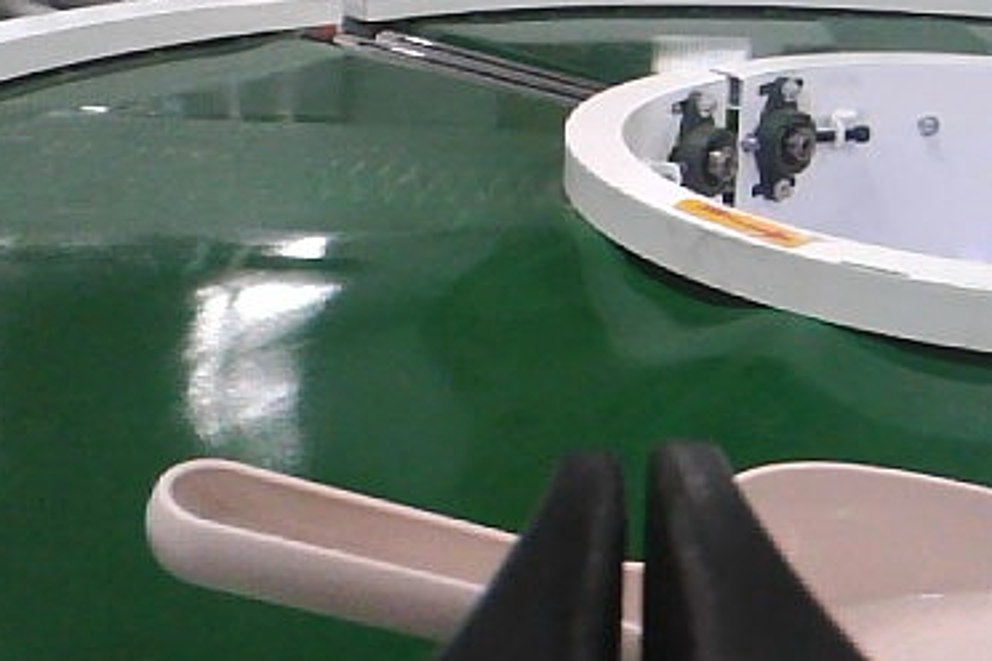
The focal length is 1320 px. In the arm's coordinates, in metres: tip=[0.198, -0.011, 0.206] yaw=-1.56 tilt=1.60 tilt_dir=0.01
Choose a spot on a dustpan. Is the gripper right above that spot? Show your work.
Dustpan: at (990, 638)
Where the gripper would land: (630, 534)
Gap right in the image ≈ 0.120 m
Gap up in the image ≈ 0.233 m (as if seen from straight overhead; perspective puts the point's pixel below the landing spot)
Image right, in the arm's axes = (cos(yaw), sin(yaw)) = (cos(-1.56), sin(-1.56)) = (0.011, -1.000)
Image up, in the arm's axes = (-sin(yaw), cos(yaw)) = (1.000, 0.011)
Move = gap right × image right + gap up × image up = 0.120 × (0.011, -1.000) + 0.233 × (1.000, 0.011) = (0.234, -0.117) m
Target = tip + move = (0.198, -0.011) + (0.234, -0.117) = (0.432, -0.128) m
Distance to move = √(0.234² + (-0.117)²) = 0.262 m
Lined up (within 0.02 m)? 0.262 ≥ 0.02, so no
